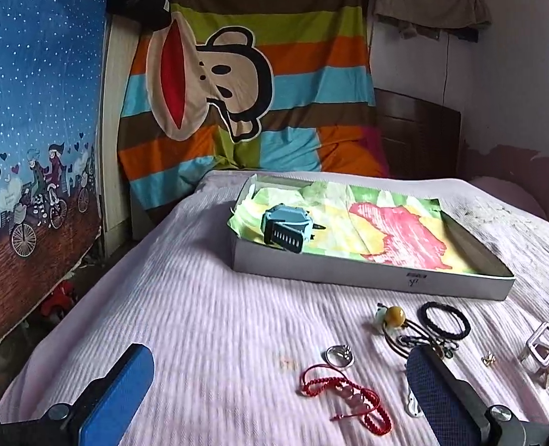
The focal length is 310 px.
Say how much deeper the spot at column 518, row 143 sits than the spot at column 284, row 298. about 92.0 centimetres
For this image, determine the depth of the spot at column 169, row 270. about 25.2 centimetres
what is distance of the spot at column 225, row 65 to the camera about 140.6 centimetres
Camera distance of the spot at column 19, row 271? about 59.2 centimetres
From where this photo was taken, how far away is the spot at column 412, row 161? about 170.2 centimetres
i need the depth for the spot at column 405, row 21 about 141.7 centimetres
